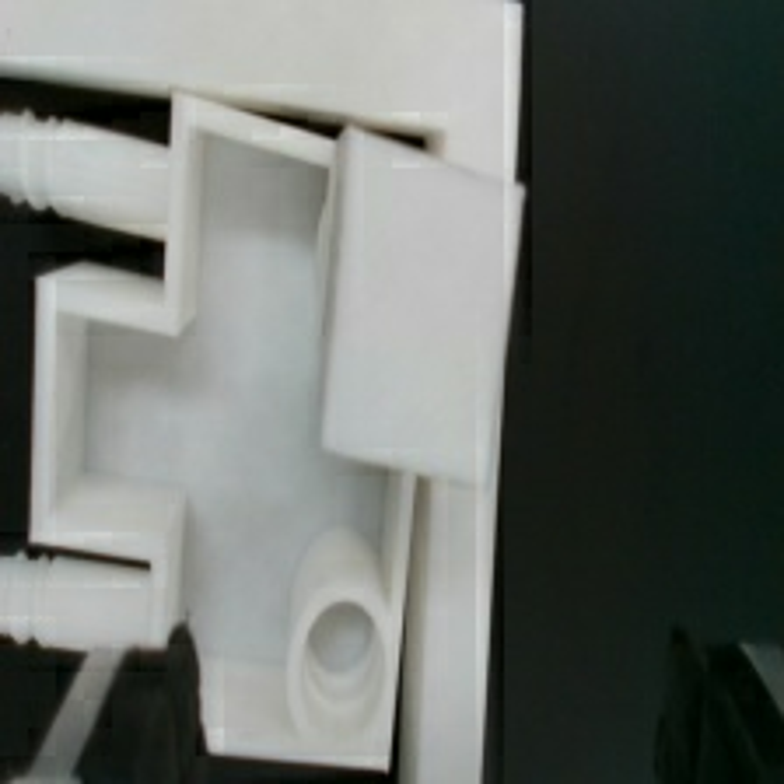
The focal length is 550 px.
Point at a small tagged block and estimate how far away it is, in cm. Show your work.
Position in the image: (421, 250)
Opposite edges: (334, 297), (504, 317)
Span in pixels = sqrt((504 - 334)^2 + (317 - 297)^2) = 171 px
Real span: about 3.0 cm
Distance from the camera = focal length * real span / span in pixels = 550 * 3.0 / 171 = 9.6 cm
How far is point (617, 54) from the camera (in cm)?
18.9
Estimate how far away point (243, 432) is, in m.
0.180
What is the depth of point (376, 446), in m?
0.096
